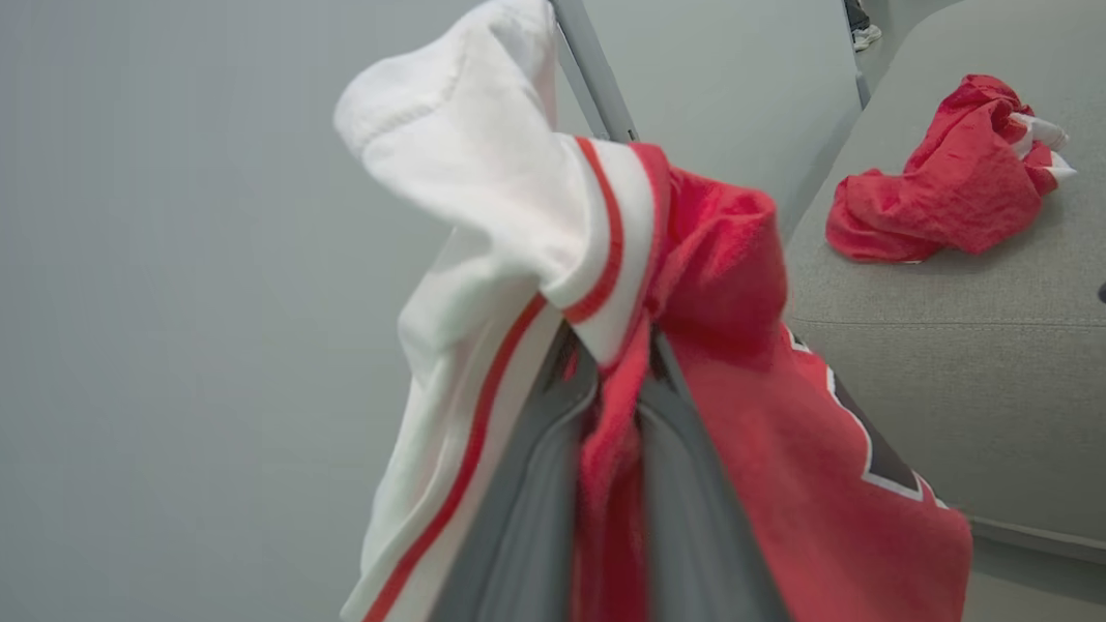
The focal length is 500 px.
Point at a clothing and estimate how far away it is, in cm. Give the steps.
Position in the image: (959, 201)
Edge pixels: (915, 150), (994, 245)
Apparent size = √((994 - 915)² + (245 - 150)²) = 124 px
True size ≈ 10.6 cm
Depth = focal length × true size / apparent size = 500 × 10.6 / 124 = 42.7 cm
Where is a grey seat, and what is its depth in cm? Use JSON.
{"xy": [972, 344], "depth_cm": 40.2}
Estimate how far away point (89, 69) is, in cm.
32.7
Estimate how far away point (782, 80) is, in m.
1.08
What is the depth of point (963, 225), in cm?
40.2
